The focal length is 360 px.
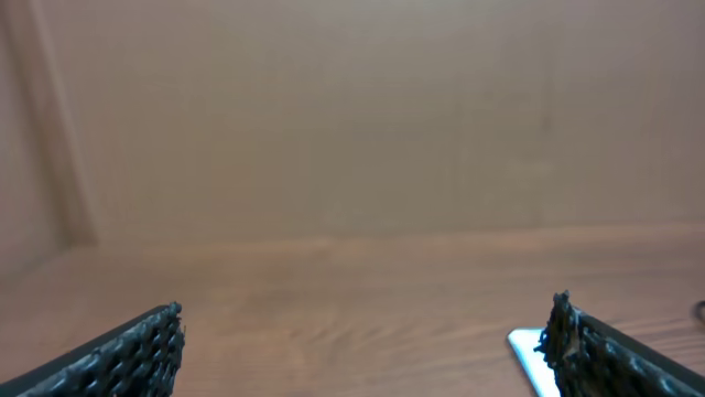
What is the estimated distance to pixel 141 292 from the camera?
0.515 metres

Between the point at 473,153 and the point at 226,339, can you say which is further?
the point at 473,153

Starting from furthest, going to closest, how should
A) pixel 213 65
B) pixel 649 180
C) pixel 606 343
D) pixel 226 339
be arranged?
pixel 649 180 → pixel 213 65 → pixel 226 339 → pixel 606 343

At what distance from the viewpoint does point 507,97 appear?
57.8 cm

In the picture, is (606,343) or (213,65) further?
(213,65)

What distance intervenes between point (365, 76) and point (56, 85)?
0.513 m

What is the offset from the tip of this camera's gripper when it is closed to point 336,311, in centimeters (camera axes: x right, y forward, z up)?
(-2.1, 35.3, -10.7)

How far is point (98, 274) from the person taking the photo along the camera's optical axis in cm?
57.3

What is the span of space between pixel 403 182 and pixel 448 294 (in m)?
0.226

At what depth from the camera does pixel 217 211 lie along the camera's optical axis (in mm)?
649

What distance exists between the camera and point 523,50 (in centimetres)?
55.5

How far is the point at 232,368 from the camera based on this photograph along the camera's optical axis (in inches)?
14.47

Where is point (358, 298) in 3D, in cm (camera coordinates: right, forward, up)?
(0.6, 47.0, -13.0)

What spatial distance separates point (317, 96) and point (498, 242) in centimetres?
38.2

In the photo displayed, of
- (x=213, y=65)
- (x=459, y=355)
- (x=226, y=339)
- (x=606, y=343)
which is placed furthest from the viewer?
(x=213, y=65)

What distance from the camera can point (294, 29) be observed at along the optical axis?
21.77 inches

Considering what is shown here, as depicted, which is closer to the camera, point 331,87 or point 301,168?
point 331,87

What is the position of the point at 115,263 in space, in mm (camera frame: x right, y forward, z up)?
(-409, 607, -109)

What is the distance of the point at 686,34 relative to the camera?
543 millimetres

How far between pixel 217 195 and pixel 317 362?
38.3cm

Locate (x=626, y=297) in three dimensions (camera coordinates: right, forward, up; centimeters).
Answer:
(33.5, 43.5, -12.0)

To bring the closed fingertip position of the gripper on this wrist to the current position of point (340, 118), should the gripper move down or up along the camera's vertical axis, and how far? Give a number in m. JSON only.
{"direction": "up", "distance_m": 0.167}

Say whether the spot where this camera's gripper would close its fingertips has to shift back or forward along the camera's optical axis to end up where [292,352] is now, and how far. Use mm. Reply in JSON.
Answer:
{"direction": "forward", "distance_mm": 289}

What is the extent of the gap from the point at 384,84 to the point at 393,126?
0.225 feet

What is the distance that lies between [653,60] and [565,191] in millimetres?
237

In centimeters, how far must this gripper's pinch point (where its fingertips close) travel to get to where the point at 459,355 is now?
31.7

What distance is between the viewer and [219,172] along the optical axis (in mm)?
627
